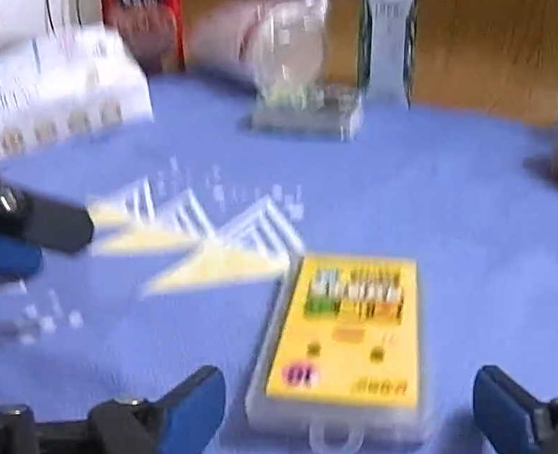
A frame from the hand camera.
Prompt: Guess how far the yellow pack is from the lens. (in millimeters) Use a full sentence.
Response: The picture puts the yellow pack at a depth of 153 mm.

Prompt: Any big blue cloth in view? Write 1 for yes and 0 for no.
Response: 1

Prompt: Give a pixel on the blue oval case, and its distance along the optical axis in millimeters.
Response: I can't see the blue oval case here.

